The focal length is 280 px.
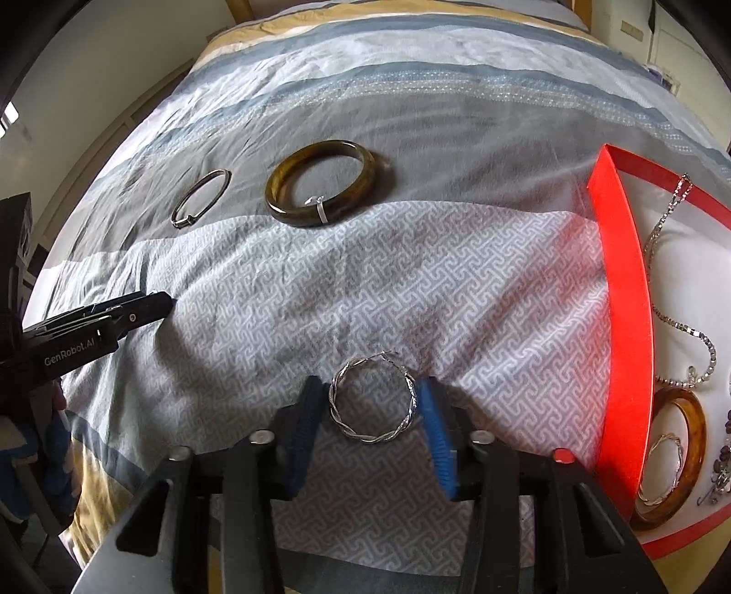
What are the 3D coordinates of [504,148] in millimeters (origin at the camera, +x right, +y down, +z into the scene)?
(90, -111, 153)

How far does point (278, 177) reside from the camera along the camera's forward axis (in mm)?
169

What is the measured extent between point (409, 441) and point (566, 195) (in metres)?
0.164

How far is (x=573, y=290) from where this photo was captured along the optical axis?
113 millimetres

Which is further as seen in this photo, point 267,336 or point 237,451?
point 267,336

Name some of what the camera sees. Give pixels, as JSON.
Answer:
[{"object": "red box", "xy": [626, 283]}, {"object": "silver chain", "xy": [687, 328]}, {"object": "twisted silver hoop", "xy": [373, 398]}, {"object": "amber bangle", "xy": [696, 442]}]

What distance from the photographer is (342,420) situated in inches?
4.38

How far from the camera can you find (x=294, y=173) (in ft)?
0.568

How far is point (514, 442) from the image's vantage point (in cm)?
9.4

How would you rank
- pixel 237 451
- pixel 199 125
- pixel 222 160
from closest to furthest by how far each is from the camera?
pixel 237 451
pixel 222 160
pixel 199 125

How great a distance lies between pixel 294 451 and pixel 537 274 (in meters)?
0.126

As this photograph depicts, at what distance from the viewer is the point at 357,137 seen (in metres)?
0.180

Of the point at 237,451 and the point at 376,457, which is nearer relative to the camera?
the point at 237,451

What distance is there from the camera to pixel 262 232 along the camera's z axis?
0.520 ft

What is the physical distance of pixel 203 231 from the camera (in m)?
0.174

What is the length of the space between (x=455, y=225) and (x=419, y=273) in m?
0.034

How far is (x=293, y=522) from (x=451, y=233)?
15.7 cm

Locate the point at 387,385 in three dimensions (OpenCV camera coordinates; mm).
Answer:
(6, 30, 113)
